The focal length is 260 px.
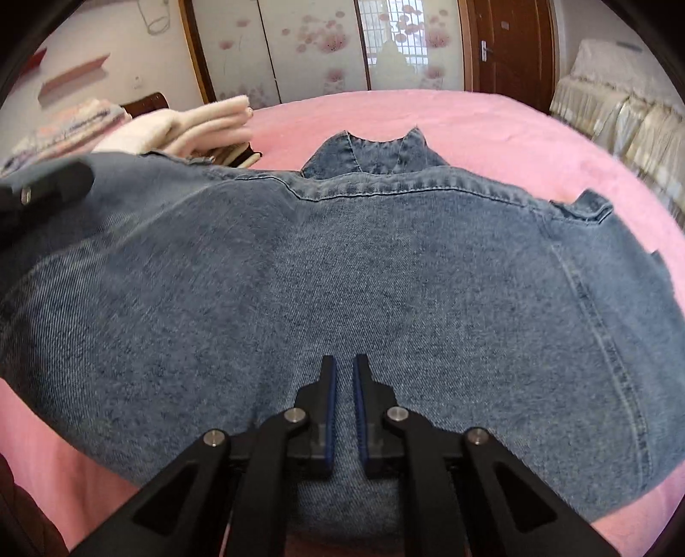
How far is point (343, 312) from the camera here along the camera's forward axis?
0.131 metres

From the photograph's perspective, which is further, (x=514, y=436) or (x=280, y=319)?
(x=280, y=319)

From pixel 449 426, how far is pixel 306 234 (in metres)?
0.141

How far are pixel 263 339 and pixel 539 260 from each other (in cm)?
17.3

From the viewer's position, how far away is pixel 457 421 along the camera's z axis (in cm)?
8.9

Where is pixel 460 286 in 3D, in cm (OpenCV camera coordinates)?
(6.3, -0.4, 13.1)

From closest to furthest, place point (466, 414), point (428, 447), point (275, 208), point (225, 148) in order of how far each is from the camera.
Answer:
point (428, 447) → point (466, 414) → point (275, 208) → point (225, 148)

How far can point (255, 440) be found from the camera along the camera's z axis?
65 mm

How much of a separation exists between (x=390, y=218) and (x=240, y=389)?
5.46 inches

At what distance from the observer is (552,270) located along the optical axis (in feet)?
0.424

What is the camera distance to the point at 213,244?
0.442 feet

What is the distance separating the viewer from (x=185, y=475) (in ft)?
0.155

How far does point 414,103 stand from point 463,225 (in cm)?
77.0

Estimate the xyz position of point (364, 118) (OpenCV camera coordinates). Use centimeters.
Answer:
(5.2, -41.8, 52.1)

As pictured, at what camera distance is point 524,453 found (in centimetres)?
7.5

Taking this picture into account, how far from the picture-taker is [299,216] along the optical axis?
18.7 centimetres

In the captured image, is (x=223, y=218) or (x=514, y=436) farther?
(x=223, y=218)
